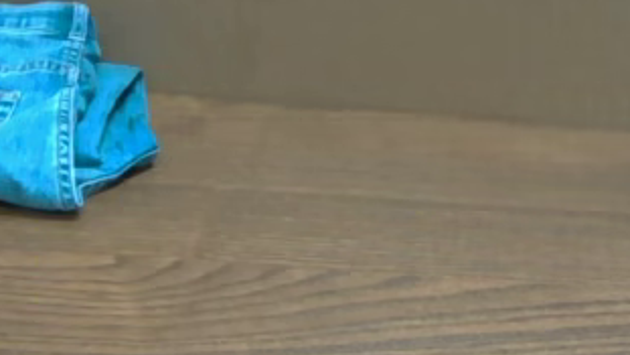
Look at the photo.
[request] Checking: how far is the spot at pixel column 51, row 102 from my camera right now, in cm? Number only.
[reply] 44.0
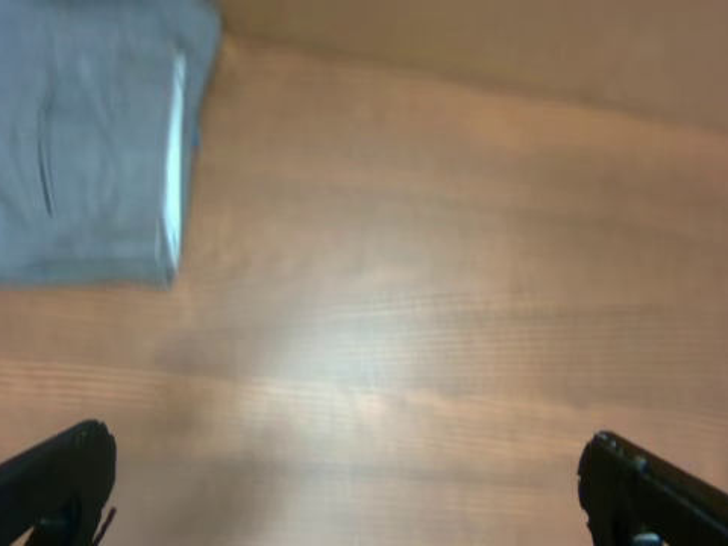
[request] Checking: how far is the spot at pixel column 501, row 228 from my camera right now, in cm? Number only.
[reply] 55.6
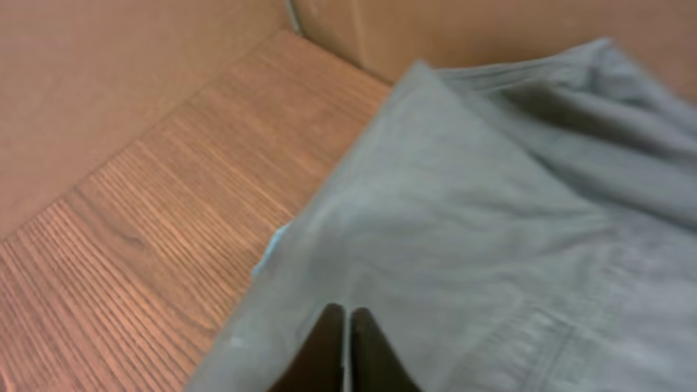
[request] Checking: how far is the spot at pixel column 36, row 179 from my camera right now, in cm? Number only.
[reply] 30.0
